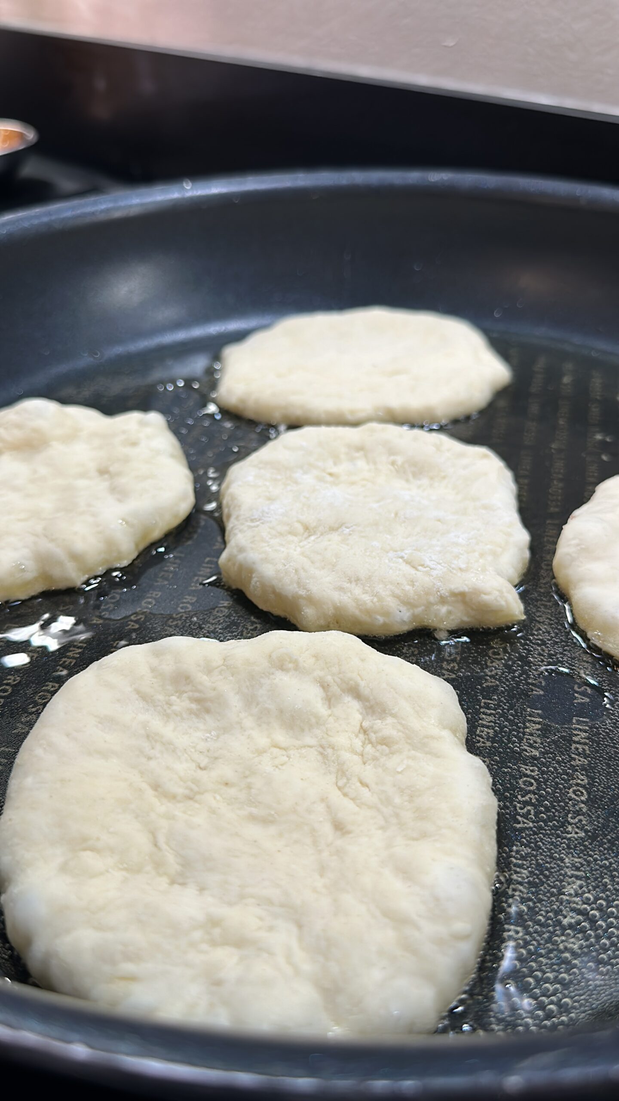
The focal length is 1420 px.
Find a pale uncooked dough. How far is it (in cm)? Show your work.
Location: (376, 532)
Edges: (224, 516), (528, 545)
Size in the image = sqrt((528 - 224)^2 + (545 - 516)^2) = 305 px
Real size: about 8.0 cm
Depth = focal length * real size / size in the image = 1420 * 8.0 / 305 = 37.2 cm
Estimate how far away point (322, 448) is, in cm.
40.3
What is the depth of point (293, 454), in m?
0.400
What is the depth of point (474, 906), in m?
0.289
